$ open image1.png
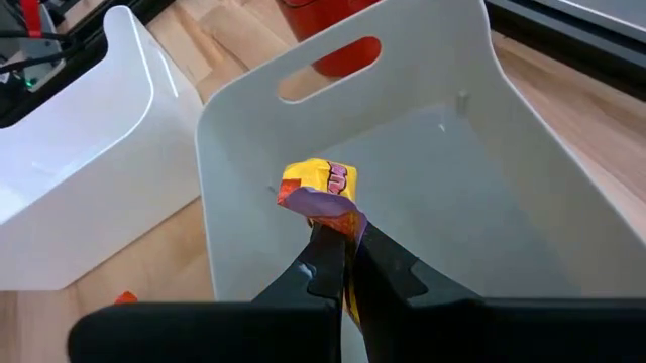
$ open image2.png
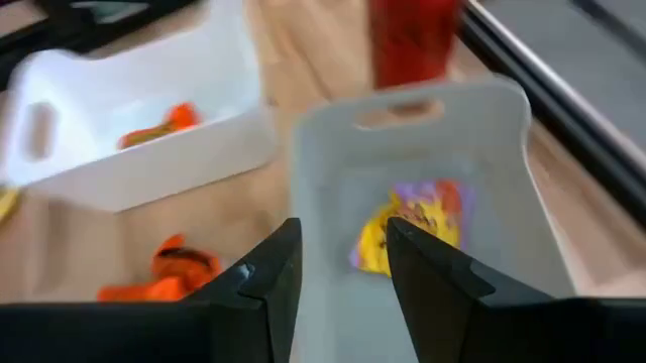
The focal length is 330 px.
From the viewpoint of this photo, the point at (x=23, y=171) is 23.3cm away.
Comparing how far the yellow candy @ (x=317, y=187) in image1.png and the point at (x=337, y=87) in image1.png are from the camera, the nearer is the yellow candy @ (x=317, y=187) in image1.png.
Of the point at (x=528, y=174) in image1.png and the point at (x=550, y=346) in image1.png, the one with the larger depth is the point at (x=528, y=174) in image1.png.
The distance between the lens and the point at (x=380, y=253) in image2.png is 22.6cm.
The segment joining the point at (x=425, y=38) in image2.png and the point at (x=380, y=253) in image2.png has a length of 14.7cm.
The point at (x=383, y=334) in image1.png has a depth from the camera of 7.3cm.
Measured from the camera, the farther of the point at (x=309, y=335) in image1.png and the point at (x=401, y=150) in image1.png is the point at (x=401, y=150) in image1.png.
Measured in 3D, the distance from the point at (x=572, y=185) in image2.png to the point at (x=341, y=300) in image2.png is 18.5cm.
